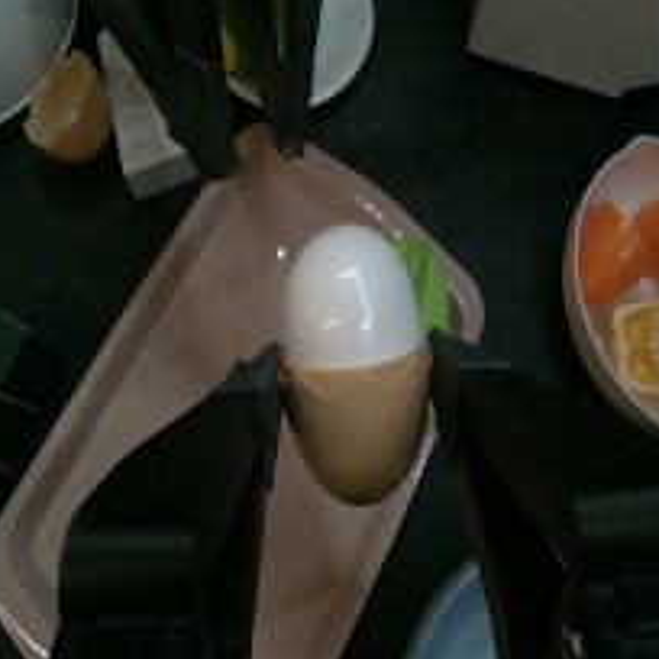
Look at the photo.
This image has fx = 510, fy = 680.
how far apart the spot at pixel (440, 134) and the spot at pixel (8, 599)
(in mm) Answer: It's about 261mm.
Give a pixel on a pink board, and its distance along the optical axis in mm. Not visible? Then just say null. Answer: (188, 356), 244mm
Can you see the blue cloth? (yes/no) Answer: No
